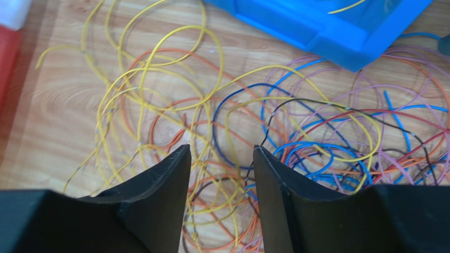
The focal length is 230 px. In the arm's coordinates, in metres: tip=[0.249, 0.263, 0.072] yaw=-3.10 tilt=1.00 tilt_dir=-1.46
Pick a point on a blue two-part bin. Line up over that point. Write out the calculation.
Blue two-part bin: pixel (349, 36)
Going straight down, the gripper lands at: (229, 151)
Error right in the image ≈ 0.086 m
Error up in the image ≈ 0.075 m
Image right, in the arm's axes = (cos(yaw), sin(yaw)) = (cos(-3.10), sin(-3.10)) = (-0.999, -0.042)
Image up, in the arm's axes = (-sin(yaw), cos(yaw)) = (0.042, -0.999)
Move = error right * image right + error up * image up = 0.086 * (-0.999, -0.042) + 0.075 * (0.042, -0.999) = (-0.083, -0.079) m
Goal = tip + move = (0.249, 0.263) + (-0.083, -0.079) = (0.166, 0.184) m
Length of the move = sqrt((-0.083)^2 + (-0.079)^2) = 0.115 m
Lined up to begin with (within 0.02 m)? 0.115 >= 0.02, so no
